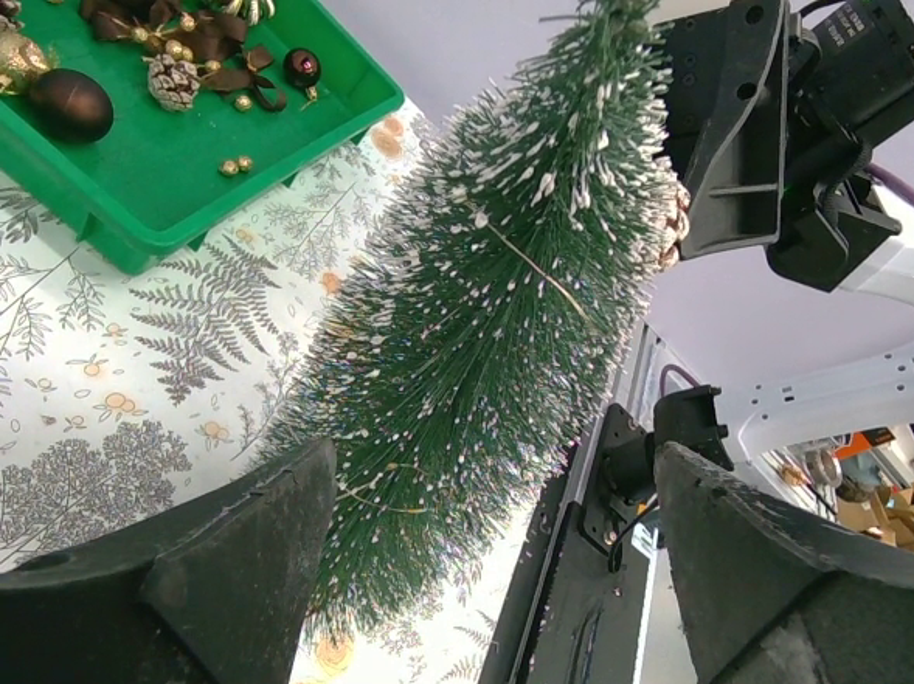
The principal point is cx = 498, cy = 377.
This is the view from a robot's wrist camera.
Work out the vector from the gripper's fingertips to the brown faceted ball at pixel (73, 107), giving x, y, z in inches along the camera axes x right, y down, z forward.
(-11.3, -8.0, 10.2)
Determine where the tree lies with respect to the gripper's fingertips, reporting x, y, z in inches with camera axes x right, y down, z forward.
(-0.2, -1.0, 0.2)
